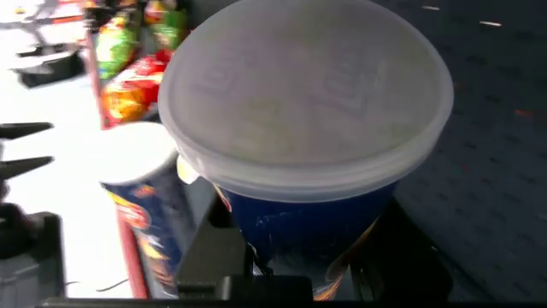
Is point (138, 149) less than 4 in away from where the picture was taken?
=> No.
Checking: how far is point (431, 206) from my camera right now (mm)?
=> 305 mm.
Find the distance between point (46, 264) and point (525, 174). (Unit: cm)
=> 69 cm.
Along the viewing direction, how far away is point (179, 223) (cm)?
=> 24 cm.
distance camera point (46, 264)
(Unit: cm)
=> 50 cm.
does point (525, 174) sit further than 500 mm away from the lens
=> No.
